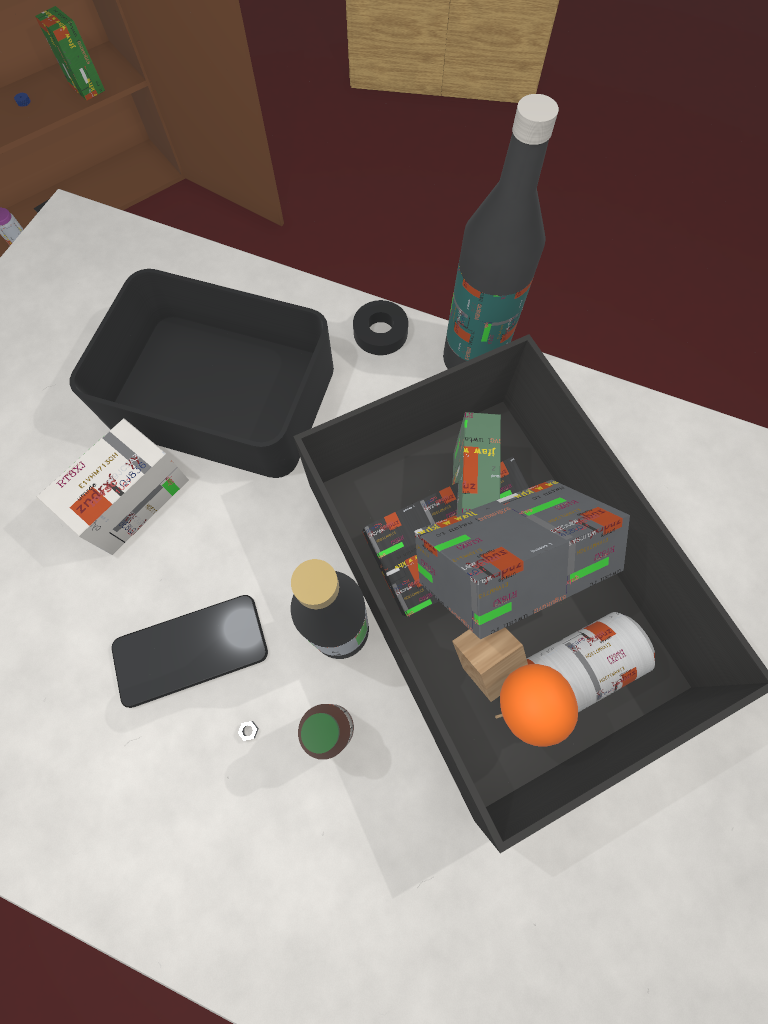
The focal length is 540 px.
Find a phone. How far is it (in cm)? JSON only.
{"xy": [188, 650], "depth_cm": 55.0}
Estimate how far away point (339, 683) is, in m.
0.548
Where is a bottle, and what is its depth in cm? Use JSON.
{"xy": [325, 730], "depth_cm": 43.4}
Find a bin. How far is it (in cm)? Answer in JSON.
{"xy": [208, 370], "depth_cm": 66.9}
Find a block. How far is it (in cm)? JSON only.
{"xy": [490, 659], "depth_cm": 46.6}
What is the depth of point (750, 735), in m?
0.532
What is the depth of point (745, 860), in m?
0.496
